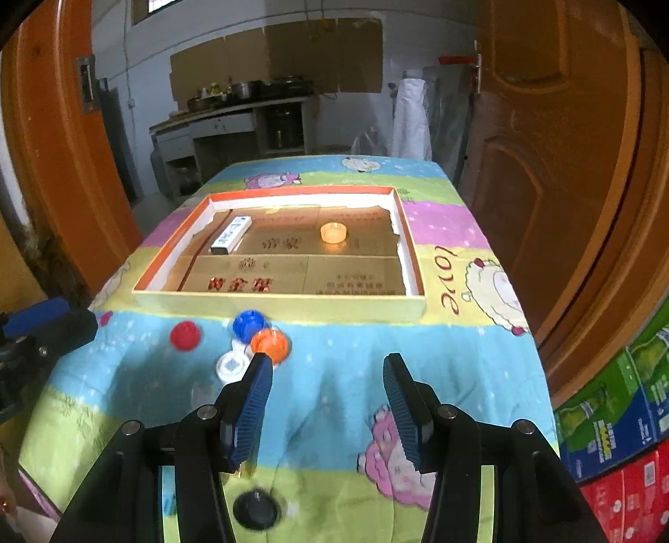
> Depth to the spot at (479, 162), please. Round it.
Roughly 90 centimetres from the viewpoint.
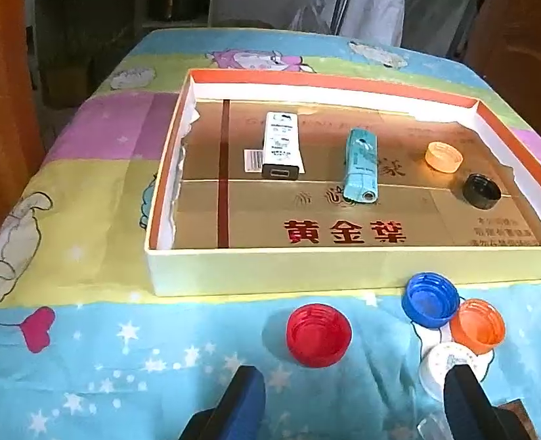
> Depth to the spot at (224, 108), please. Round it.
Roughly 36 centimetres from the viewpoint.
